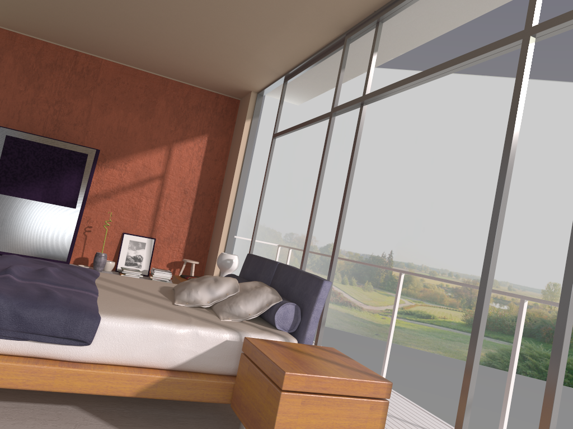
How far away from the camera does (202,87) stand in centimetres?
740

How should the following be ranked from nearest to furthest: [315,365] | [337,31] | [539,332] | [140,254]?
[315,365] < [337,31] < [140,254] < [539,332]

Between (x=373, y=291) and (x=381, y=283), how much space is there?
20.9 inches

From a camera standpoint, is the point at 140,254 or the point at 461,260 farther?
the point at 461,260

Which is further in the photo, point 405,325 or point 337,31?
point 405,325

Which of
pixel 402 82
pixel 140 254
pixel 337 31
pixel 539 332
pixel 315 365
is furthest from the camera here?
pixel 539 332

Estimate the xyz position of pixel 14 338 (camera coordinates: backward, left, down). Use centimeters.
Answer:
(-241, 132, 60)

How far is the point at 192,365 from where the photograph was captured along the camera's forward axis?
2.73 metres

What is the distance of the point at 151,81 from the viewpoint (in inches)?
281

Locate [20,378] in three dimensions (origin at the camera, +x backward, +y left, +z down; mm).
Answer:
(-2371, 1269, 785)

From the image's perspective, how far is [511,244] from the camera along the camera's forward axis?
21.4 m

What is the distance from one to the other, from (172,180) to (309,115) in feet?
60.2

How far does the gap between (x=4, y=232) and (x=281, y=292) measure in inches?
167

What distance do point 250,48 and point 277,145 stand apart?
19762mm

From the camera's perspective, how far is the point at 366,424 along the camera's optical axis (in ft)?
7.56

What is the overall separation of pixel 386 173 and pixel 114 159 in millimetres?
17880

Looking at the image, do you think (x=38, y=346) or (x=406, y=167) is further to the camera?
(x=406, y=167)

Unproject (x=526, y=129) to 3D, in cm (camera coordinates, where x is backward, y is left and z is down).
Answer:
(-2172, -1052, -374)

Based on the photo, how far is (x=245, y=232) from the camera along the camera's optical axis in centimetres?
2516

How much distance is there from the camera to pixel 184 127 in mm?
7323

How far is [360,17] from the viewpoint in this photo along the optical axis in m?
4.29

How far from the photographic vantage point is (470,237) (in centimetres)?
2189

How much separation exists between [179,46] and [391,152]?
18615 millimetres
